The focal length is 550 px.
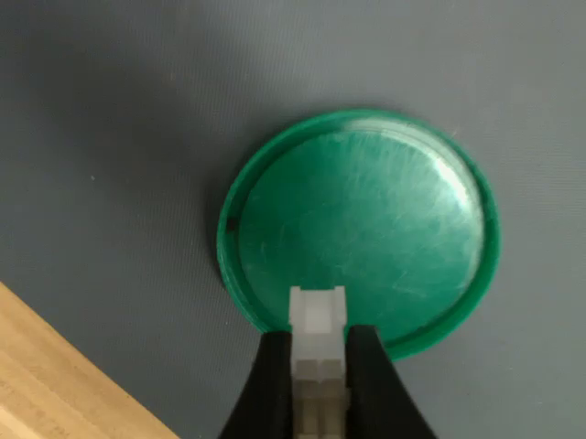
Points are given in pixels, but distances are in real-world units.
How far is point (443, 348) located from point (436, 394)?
0.74 inches

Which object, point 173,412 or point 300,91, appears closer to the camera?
point 300,91

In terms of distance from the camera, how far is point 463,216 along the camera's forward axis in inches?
6.53

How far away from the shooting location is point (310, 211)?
164mm

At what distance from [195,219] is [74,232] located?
0.036m

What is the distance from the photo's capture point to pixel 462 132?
0.520ft

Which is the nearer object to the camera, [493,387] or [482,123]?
[482,123]

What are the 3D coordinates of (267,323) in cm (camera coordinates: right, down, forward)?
(-0.8, 3.2, 17.5)

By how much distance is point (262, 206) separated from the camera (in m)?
0.164

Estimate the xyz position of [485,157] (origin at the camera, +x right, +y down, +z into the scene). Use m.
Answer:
(0.055, -0.018, 0.162)

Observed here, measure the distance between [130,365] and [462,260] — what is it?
11.4 cm

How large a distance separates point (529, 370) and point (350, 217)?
3.39 inches

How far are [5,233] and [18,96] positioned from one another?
0.042 m

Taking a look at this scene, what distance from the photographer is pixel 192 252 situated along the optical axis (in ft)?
0.566

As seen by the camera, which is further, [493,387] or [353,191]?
[493,387]

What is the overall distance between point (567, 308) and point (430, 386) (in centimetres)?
5.1

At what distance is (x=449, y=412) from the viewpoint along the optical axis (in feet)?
0.647

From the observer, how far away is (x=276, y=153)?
158 mm

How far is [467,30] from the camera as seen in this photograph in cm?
14.5

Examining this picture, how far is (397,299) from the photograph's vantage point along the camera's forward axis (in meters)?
0.175

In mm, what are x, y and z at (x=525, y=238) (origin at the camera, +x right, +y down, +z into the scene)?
(71, 5, 172)
